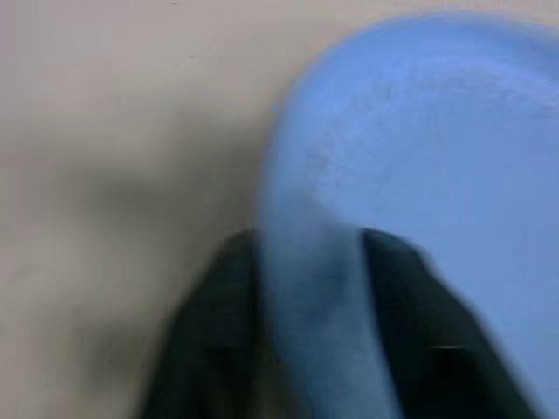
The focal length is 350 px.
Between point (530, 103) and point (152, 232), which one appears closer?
point (152, 232)

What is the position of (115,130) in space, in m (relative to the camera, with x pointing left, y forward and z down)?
(0.057, 0.119, -0.028)

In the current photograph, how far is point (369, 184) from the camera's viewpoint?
124 mm

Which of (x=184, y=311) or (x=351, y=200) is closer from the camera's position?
(x=184, y=311)

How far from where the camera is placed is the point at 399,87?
5.47 inches

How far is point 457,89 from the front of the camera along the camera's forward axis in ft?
0.48

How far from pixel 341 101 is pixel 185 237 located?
0.08m

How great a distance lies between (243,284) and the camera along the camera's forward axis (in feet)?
0.26

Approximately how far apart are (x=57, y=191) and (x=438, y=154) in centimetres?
13.6

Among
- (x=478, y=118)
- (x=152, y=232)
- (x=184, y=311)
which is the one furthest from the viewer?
(x=478, y=118)

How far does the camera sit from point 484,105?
148 millimetres

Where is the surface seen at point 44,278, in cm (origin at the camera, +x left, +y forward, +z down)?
(6.4, 9.4, 1.9)

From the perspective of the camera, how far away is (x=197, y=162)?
0.12m

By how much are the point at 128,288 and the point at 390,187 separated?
0.09 m

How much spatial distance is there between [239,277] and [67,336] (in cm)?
4.9

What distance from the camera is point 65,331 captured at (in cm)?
8.9

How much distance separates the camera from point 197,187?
0.11m

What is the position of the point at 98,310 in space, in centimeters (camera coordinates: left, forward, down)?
(4.9, 9.2, 2.7)

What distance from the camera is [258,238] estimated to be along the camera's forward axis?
104 millimetres

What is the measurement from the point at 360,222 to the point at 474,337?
0.182ft

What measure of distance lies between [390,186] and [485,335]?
2.67 inches

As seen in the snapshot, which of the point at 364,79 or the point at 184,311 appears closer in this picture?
the point at 184,311

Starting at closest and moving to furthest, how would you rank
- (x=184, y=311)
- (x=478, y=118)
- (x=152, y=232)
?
(x=184, y=311), (x=152, y=232), (x=478, y=118)
